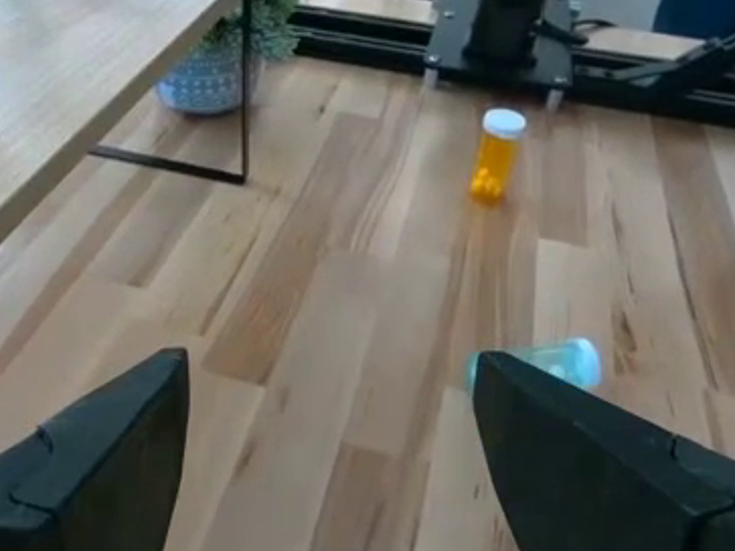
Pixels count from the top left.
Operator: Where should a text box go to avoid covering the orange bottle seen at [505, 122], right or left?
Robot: left
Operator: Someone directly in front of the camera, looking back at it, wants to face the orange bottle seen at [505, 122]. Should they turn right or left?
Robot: left
